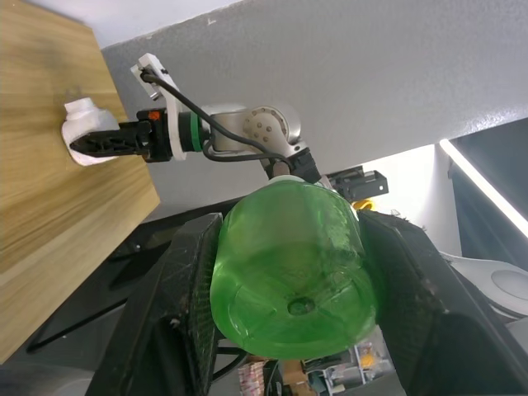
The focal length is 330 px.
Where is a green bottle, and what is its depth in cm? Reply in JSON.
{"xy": [293, 264], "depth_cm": 7.8}
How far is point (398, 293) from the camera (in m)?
0.07
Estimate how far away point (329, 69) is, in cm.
70.0
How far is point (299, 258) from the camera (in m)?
0.08
